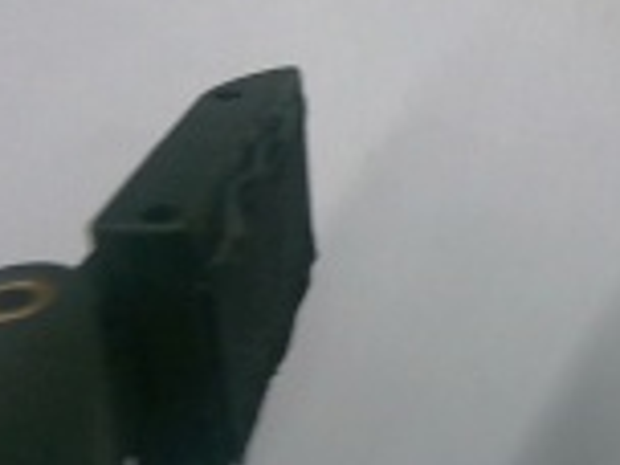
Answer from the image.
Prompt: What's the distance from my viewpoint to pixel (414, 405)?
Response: 14.6 cm

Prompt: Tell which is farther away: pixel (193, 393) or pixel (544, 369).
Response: pixel (544, 369)

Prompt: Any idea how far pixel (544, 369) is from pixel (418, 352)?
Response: 2.2 cm

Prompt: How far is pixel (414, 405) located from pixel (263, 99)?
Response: 6.6 cm

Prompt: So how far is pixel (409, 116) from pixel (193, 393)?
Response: 10.6 cm

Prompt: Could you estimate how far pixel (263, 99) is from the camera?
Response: 10.1 cm

